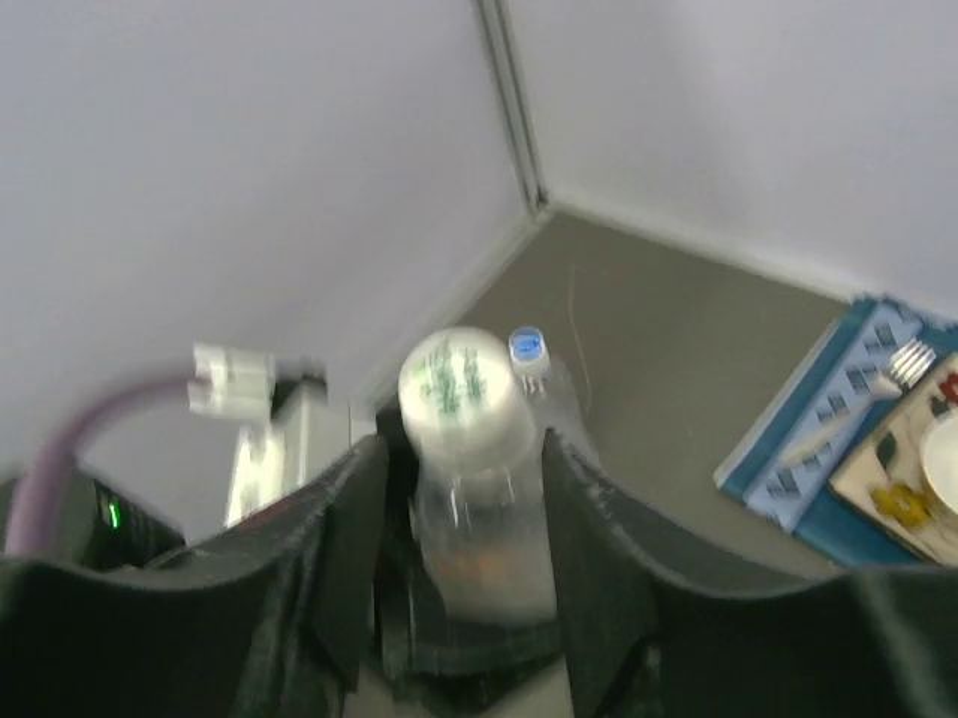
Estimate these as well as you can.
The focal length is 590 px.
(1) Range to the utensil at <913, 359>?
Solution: roughly 0.602 meters
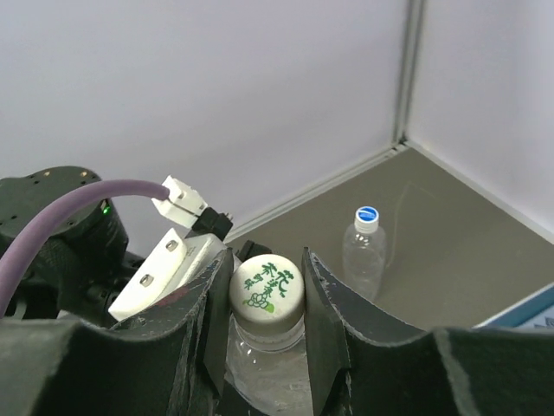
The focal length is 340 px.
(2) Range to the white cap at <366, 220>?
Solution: roughly 0.452 meters
